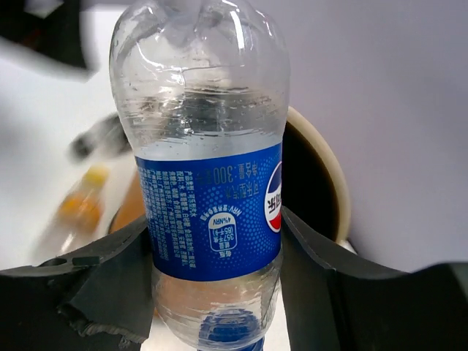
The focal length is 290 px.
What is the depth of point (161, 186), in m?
0.090
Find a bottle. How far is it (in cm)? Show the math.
Pixel: (69, 232)
Opposite edges: (58, 208), (94, 230)
Apparent span = sqrt((94 - 58)**2 + (230 - 208)**2) = 42 px
Physical span ~ 5.6 cm
Depth = focal length * physical span / apparent span = 290 * 5.6 / 42 = 38.7 cm
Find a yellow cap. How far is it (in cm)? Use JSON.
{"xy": [96, 175], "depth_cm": 45.6}
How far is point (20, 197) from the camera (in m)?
0.402
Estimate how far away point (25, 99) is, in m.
0.471
